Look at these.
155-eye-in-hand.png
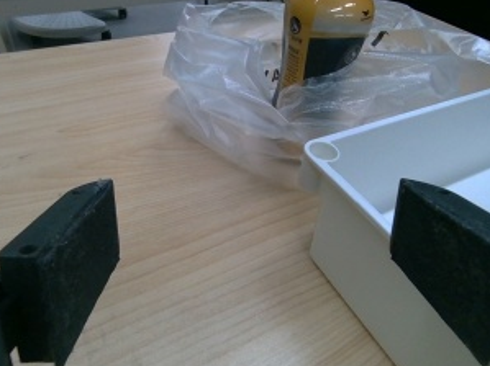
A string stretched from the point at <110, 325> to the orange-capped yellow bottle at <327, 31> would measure twenty-two centimetres.
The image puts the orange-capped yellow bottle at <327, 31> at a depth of twenty-three centimetres.
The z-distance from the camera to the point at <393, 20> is thirty-seven centimetres.
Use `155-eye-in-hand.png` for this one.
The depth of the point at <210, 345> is nineteen centimetres.
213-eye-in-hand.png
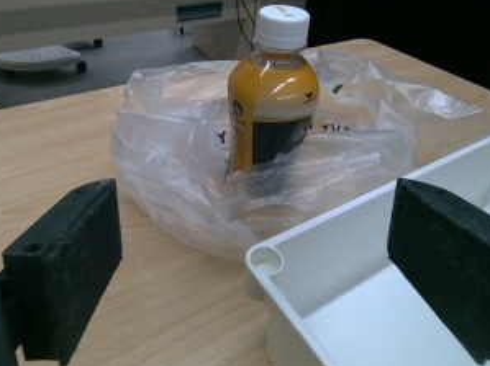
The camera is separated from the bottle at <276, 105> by twenty-one centimetres.
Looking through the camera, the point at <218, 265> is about twenty-seven centimetres away.
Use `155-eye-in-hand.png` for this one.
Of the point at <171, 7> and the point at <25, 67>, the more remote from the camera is the point at <171, 7>.
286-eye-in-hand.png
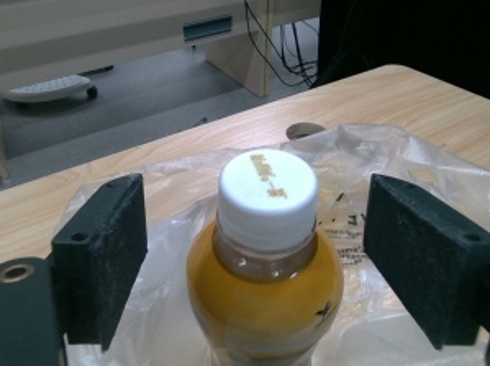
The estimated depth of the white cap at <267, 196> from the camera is ten centimetres.
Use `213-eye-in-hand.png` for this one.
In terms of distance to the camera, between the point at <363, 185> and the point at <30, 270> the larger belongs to the point at <363, 185>.
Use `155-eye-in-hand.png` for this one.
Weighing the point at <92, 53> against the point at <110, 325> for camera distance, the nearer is the point at <110, 325>.
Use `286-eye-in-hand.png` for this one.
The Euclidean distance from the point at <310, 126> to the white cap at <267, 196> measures thirty-five centimetres.
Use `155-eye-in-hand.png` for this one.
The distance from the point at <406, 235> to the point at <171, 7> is two hundred forty-three centimetres.
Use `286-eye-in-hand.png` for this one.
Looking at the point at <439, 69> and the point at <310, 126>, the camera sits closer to the point at <310, 126>.
